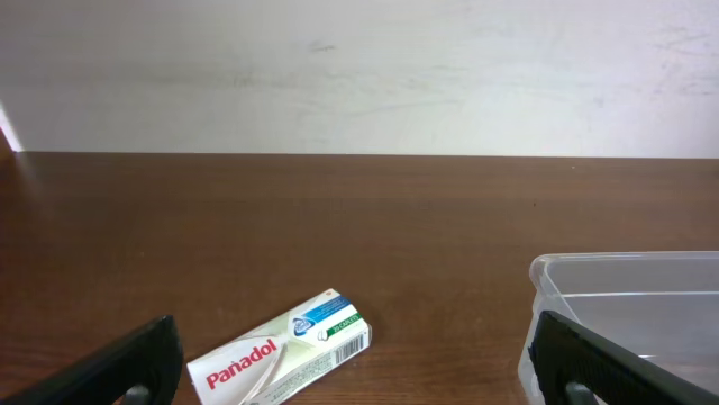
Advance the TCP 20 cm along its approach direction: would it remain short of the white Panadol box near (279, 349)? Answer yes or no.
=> no
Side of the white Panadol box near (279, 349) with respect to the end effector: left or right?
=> left
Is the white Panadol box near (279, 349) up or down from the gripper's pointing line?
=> down
